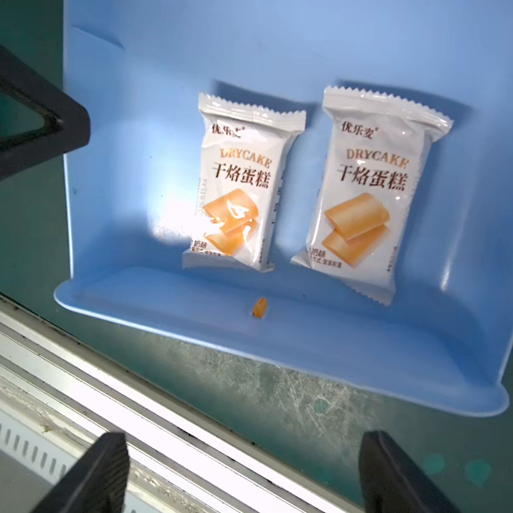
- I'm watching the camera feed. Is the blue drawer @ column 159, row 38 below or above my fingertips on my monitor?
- Above
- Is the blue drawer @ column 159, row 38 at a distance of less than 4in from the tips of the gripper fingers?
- No
